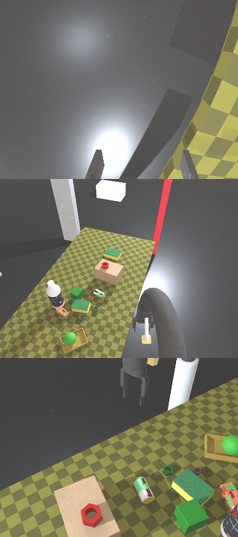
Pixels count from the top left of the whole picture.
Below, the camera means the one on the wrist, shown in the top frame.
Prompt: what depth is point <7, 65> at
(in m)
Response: 0.964m.

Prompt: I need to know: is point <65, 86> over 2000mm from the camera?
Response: nope

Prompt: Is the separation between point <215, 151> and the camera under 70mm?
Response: nope

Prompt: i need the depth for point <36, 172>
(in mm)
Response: That's 1277mm.

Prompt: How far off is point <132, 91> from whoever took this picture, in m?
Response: That's 0.869m.

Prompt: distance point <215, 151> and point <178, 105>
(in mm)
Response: It comes to 737mm.

